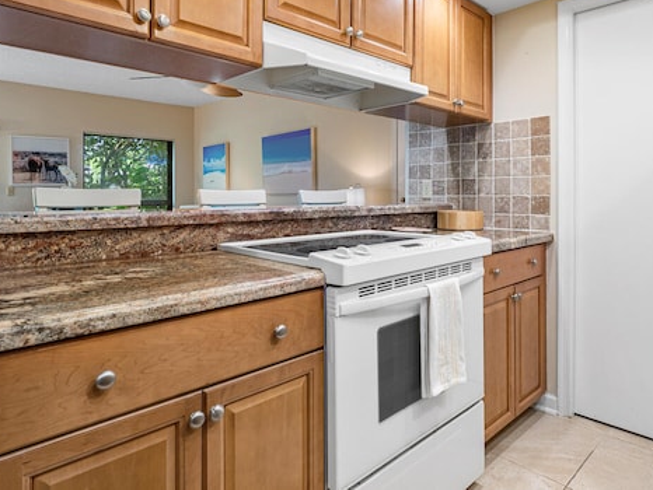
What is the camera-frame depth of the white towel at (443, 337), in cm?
138.7
